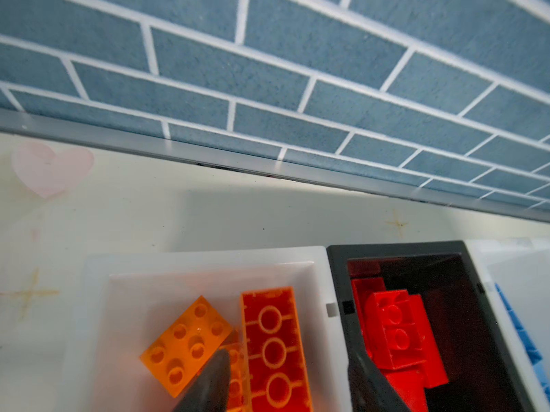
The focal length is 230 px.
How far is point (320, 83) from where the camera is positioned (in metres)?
0.20

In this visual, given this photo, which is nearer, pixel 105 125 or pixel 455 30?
pixel 455 30

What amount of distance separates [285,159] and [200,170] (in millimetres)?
102

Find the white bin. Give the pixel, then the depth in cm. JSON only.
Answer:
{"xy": [209, 260], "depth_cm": 11.9}

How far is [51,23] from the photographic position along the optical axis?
174 mm

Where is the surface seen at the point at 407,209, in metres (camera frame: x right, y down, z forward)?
(0.167, 0.005, 0.281)

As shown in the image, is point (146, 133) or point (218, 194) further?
point (146, 133)

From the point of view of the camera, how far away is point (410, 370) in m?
0.16

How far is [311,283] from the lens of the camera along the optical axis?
0.431 ft

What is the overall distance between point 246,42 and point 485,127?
0.831ft

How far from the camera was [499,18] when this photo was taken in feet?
0.52

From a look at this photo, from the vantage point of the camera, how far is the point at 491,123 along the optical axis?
0.23 meters

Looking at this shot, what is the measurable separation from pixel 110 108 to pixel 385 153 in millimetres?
290

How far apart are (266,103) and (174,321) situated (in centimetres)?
18.4

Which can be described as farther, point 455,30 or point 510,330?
point 455,30

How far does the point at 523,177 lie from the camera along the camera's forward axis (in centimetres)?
30.8

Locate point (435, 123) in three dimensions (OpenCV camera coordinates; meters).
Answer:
(0.166, -0.080, 0.234)

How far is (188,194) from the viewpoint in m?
0.22
